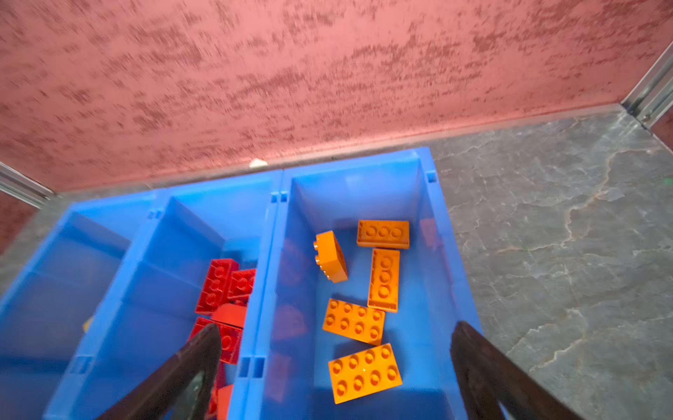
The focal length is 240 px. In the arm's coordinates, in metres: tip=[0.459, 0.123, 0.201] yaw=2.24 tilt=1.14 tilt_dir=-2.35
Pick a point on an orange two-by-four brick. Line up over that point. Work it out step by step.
Orange two-by-four brick: pixel (363, 373)
Spot straight below the gripper: (374, 371)
Error right in the picture ≈ -0.010 m
Error up in the picture ≈ -0.003 m
Picture right, in the arm's axes = (cos(yaw), sin(yaw)) = (cos(2.24), sin(2.24)) = (-0.620, 0.784)
Picture up, in the arm's axes = (-sin(yaw), cos(yaw)) = (-0.784, -0.620)
Move = error right × picture right + error up × picture up = -0.010 × (-0.620, 0.784) + (-0.003) × (-0.784, -0.620) = (0.009, -0.006) m
New position = tip + move = (0.459, 0.123) + (0.009, -0.006) = (0.468, 0.117) m
Distance to move = √(0.009² + (-0.006)²) = 0.011 m
Lined up before moving (within 0.02 m)? 0.011 < 0.02, so yes
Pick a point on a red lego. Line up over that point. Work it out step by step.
Red lego: pixel (218, 279)
Spot straight below the gripper: (374, 371)
Error right in the picture ≈ -0.190 m
Error up in the picture ≈ 0.098 m
Picture right, in the arm's axes = (cos(yaw), sin(yaw)) = (cos(2.24), sin(2.24)) = (-0.620, 0.784)
Picture up, in the arm's axes = (-sin(yaw), cos(yaw)) = (-0.784, -0.620)
Move = error right × picture right + error up × picture up = -0.190 × (-0.620, 0.784) + 0.098 × (-0.784, -0.620) = (0.041, -0.210) m
New position = tip + move = (0.459, 0.123) + (0.041, -0.210) = (0.500, -0.087) m
Distance to move = √(0.041² + (-0.210)²) = 0.214 m
Lined up before moving (within 0.02 m)? 0.214 ≥ 0.02, so no
